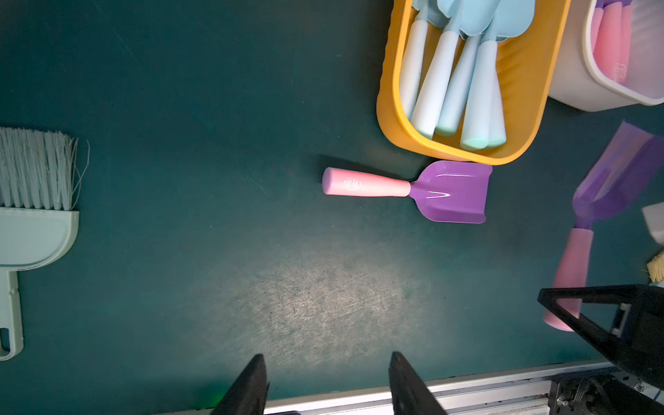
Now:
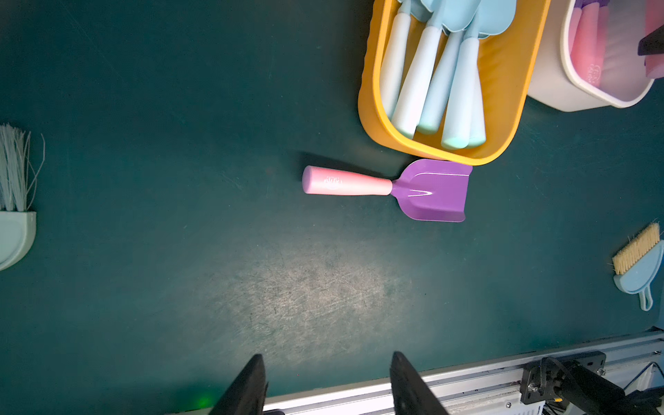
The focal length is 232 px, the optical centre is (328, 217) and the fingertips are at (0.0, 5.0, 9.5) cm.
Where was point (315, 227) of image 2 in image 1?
[334, 228]
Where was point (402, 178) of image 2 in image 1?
[420, 179]
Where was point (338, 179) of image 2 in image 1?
[358, 180]
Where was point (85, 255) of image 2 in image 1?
[119, 252]
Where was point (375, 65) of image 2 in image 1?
[394, 70]
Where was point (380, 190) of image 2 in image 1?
[398, 191]
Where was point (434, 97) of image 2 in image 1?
[452, 99]
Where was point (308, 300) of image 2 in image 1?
[326, 301]
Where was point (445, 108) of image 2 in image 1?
[463, 110]
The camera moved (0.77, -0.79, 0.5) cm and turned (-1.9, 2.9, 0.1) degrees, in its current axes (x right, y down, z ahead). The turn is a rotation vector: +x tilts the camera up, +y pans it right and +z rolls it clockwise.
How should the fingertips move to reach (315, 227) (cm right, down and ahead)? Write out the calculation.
Same point in image 1: (334, 228)
Lens distortion: small
With the camera's turn undone = (334, 228) rotated by (1.9, -2.9, -0.1) degrees = (322, 220)
Parallax in x = 322 - 315 = 7 px, too small to triangulate
Depth by eye ≈ 26.5 cm
Right of the camera = (x - centre x) * depth / focal length = (315 - 328) * 26.5 / 232 = -1.5 cm
Down from the camera = (y - centre y) * depth / focal length = (227 - 217) * 26.5 / 232 = 1.1 cm
From the fingertips = (right, down, depth) - fingertips = (-1.5, 1.1, 26.5) - (0.0, 5.0, 9.5) = (-1.5, -3.9, 17.0) cm
Between the fingers? no
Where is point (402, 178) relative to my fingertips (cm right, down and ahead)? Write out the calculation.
Same point in image 1: (420, 179)
Lens distortion: small
With the camera's turn undone = (420, 179) rotated by (1.9, -2.9, -0.1) degrees = (407, 172)
Parallax in y = 172 - 178 = -6 px, too small to triangulate
Depth by eye ≈ 27.7 cm
Right of the camera ≈ 8.8 cm
Down from the camera ≈ -4.4 cm
From the fingertips = (right, down, depth) - fingertips = (8.8, -4.4, 27.7) - (0.0, 5.0, 9.5) = (8.8, -9.4, 18.2) cm
Between the fingers? no
